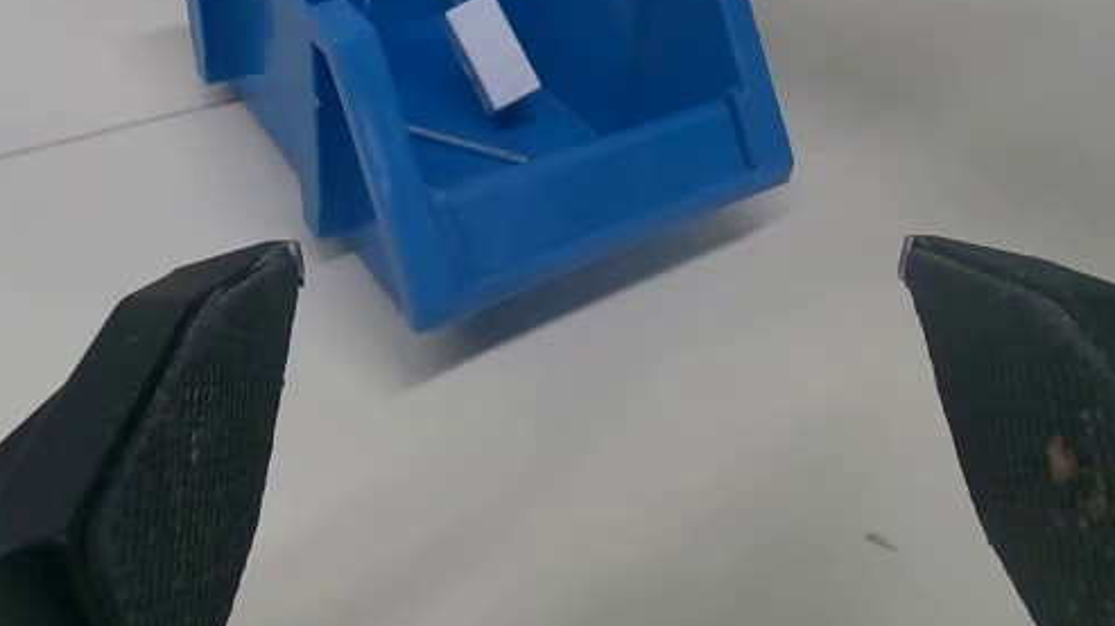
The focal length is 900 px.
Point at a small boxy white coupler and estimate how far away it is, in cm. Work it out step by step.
Location: (494, 57)
Opposite edges: (466, 0), (516, 101)
Apparent span = √((516 - 466)² + (101 - 0)²) = 113 px
True span ≈ 3.5 cm
Depth = focal length × true span / apparent span = 900 × 3.5 / 113 = 27.9 cm
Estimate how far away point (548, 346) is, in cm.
22.3
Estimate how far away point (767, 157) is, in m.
0.236
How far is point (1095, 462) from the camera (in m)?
0.069
